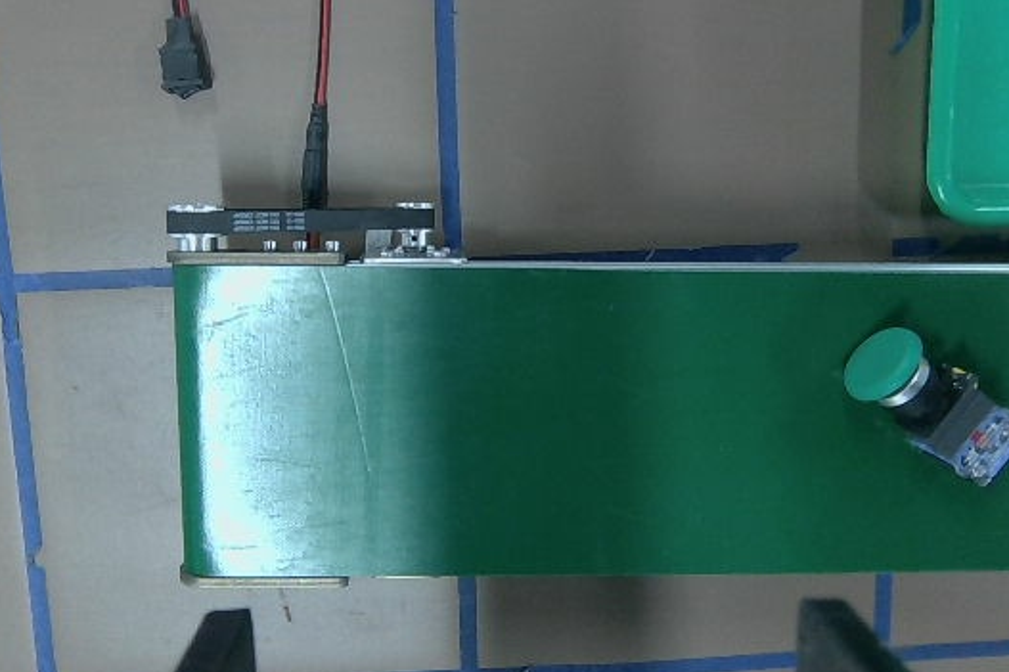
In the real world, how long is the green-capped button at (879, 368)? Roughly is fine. ~39 millimeters.
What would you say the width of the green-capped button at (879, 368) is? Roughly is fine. ~26 millimeters.
